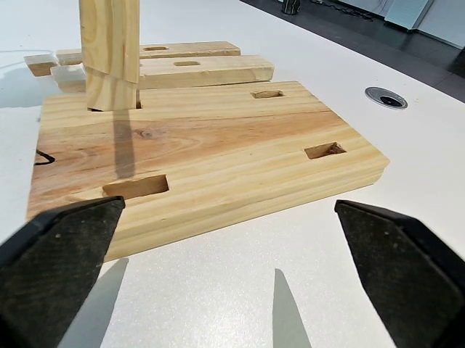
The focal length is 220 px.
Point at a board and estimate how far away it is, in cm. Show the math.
Pixel: (211, 144)
Opposite edges: (31, 181), (387, 159)
Size in pixels = √((387 - 31)² + (181 - 159)²) = 357 px
True size ≈ 24.1 cm
Depth = focal length × true size / size in pixels = 220 × 24.1 / 357 = 14.9 cm
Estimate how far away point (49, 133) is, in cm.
14.8
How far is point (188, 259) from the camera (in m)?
0.127
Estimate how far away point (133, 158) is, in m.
0.142
